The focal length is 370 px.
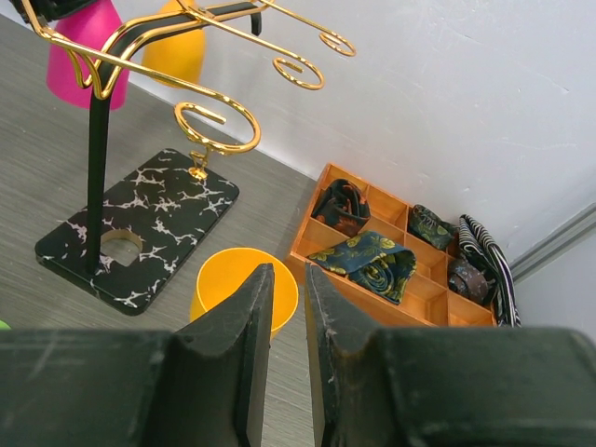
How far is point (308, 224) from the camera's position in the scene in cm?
56.8

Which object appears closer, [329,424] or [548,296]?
[329,424]

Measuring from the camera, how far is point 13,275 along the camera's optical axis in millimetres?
387

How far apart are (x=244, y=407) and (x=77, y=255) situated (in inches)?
15.92

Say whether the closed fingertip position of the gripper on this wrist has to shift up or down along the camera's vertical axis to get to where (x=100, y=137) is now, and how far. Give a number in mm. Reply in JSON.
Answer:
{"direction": "up", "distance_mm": 88}

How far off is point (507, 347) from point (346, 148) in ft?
2.220

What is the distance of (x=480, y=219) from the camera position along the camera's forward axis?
0.706m

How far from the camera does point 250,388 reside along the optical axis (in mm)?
86

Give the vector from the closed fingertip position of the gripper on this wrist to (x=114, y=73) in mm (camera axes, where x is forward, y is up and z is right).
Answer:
(103, 126, -122)

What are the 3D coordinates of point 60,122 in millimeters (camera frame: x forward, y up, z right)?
(556, 162, -356)

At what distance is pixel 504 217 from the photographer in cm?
69.0

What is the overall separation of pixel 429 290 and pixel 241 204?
33.3 centimetres

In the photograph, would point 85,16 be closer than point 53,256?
Yes

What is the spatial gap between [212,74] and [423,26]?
36.3 centimetres

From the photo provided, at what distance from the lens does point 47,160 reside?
50.1 centimetres

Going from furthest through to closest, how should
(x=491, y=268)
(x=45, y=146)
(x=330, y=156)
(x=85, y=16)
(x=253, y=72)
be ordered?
(x=330, y=156) > (x=253, y=72) > (x=491, y=268) > (x=45, y=146) > (x=85, y=16)

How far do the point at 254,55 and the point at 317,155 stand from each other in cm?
21.0

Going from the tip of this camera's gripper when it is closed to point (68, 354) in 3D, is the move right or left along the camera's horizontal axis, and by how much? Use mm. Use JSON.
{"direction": "left", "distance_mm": 18}

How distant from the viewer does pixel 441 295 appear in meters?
0.579

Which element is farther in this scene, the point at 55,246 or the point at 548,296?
the point at 548,296

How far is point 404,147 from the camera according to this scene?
656 mm

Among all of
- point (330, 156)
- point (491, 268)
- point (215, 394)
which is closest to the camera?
point (215, 394)

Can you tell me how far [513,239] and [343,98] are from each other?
1.428ft

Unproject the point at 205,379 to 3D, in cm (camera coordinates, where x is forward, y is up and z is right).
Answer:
(4.9, -2.0, -1.2)

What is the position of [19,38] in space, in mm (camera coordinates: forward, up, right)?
(649, 338, -490)

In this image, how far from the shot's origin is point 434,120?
61.2 cm

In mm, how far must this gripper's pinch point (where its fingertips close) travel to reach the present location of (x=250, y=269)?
189
